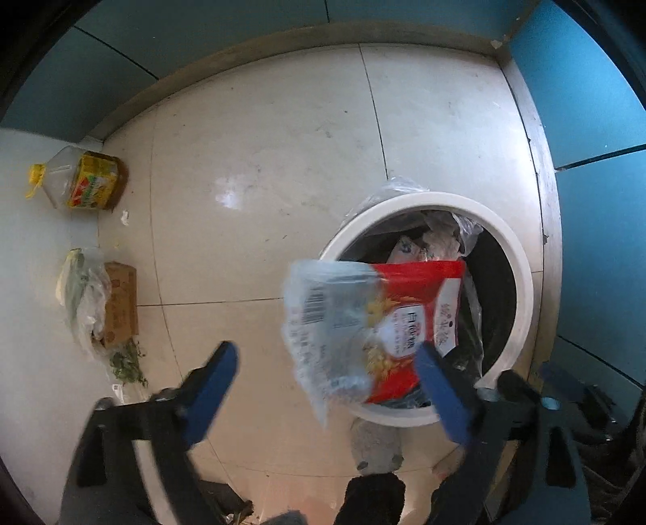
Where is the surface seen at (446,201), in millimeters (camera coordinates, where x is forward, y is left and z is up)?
(199, -109, 65)

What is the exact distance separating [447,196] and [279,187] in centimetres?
36.3

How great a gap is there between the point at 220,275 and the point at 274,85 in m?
0.458

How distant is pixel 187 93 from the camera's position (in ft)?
1.514

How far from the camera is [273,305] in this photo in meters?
0.515

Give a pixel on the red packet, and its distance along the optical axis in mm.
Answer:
(387,319), 237 mm

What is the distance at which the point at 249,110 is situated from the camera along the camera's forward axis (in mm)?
458

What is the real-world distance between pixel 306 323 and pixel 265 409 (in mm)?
499

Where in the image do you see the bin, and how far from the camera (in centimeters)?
(521, 282), 20.5 centimeters

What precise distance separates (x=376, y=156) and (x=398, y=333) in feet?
1.188

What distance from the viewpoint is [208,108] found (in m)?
0.464

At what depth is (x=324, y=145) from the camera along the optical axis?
0.456 metres

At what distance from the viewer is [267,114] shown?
45.6cm

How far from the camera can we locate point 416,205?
0.203 metres

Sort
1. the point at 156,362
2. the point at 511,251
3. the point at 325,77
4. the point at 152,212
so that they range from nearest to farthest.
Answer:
the point at 511,251
the point at 325,77
the point at 152,212
the point at 156,362

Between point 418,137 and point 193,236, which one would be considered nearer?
point 418,137

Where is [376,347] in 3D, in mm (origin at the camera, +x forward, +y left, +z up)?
(234, -49, -73)

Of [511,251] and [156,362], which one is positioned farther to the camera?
[156,362]

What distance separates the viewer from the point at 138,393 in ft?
2.010
